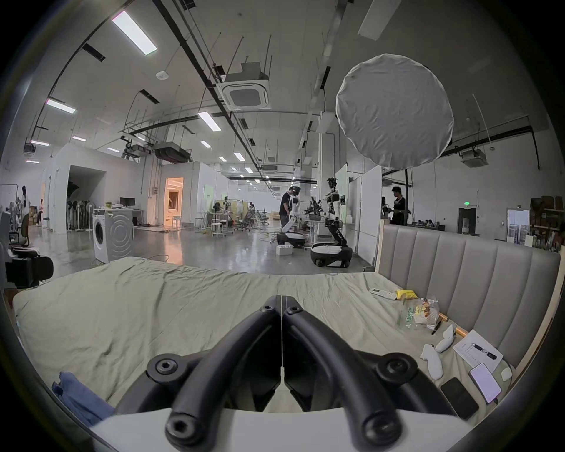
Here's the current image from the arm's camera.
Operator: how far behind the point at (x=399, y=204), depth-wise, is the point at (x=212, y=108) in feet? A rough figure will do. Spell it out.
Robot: two feet
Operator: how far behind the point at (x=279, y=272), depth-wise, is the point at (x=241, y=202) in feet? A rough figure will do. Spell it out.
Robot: fifteen feet
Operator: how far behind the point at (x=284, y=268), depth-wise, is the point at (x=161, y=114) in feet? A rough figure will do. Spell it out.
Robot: five feet
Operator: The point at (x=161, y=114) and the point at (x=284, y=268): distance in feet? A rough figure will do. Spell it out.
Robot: twenty-two feet
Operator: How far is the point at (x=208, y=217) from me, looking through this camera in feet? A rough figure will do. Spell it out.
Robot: twenty-two feet
